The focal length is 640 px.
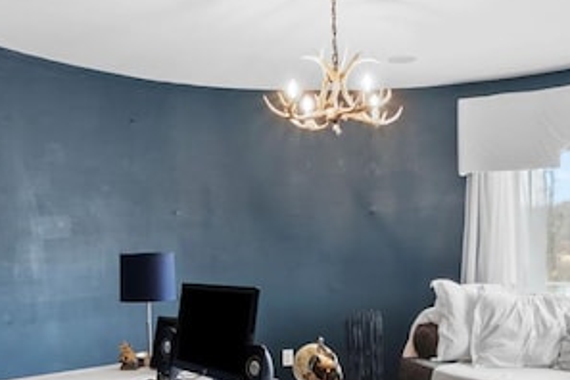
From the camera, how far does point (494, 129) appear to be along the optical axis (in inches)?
178

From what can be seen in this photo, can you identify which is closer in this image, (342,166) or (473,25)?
(473,25)

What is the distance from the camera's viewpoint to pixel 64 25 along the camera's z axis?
3510 millimetres

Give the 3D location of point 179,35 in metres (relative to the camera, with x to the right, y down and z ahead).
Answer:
(-0.58, -0.86, 3.67)

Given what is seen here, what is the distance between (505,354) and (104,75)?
3.19m

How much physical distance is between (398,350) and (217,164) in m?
2.01

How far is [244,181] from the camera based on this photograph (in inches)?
193

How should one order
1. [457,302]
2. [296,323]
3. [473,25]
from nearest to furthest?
[473,25], [457,302], [296,323]

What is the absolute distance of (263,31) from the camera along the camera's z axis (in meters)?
3.58

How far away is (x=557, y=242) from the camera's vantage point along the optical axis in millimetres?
4465

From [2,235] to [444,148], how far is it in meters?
3.13

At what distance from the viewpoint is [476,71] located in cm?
448

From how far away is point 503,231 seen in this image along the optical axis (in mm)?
4601

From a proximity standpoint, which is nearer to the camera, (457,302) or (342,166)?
(457,302)

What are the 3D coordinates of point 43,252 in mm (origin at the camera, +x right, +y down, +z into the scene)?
(-1455, 385, 4026)

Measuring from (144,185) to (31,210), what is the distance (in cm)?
79

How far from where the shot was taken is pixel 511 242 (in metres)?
4.57

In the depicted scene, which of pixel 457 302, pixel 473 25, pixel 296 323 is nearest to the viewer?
pixel 473 25

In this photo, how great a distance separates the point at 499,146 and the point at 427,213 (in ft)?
2.64

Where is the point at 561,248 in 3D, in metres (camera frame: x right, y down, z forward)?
(2.01, 0.42, 4.44)

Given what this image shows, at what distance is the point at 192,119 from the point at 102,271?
4.13 feet

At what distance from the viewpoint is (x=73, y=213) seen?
13.8 ft

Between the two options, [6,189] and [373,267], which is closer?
[6,189]
